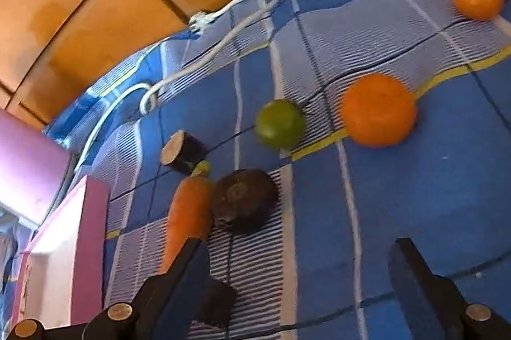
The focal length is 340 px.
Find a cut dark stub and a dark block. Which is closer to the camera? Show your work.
Cut dark stub: pixel (183, 149), depth ≈ 26.4 cm
Dark block: pixel (216, 303), depth ≈ 15.8 cm
Compare the depths: 15.8 < 26.4
Closer to the camera: dark block
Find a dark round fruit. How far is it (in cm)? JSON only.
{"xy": [244, 200], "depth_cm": 19.3}
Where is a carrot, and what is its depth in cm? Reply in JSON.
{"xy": [188, 219], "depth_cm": 20.8}
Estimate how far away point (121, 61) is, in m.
0.503
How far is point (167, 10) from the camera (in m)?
0.460
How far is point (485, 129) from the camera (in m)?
0.155
